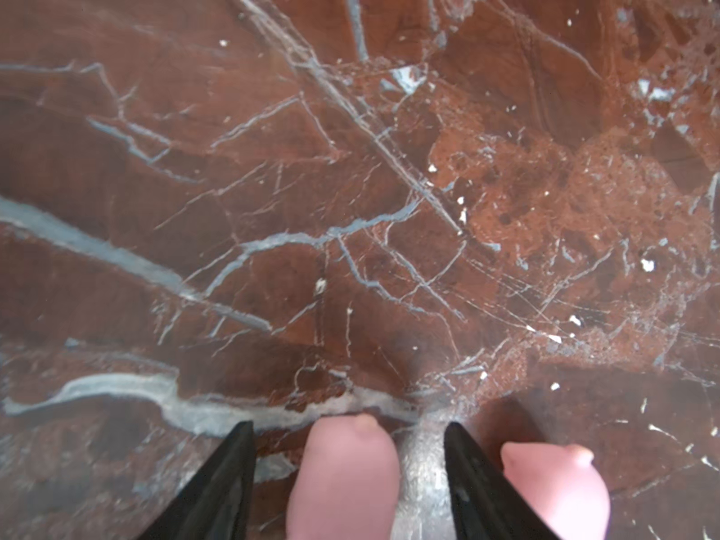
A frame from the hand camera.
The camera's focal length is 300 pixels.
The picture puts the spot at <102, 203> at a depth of 4 in.
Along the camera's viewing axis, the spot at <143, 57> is 4 in out.
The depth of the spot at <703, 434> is 5 in.
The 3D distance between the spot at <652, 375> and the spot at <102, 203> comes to 8 in.
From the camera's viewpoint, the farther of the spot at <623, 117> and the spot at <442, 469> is the spot at <623, 117>.
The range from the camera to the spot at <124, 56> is 4 in.
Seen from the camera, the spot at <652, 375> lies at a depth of 5 in.
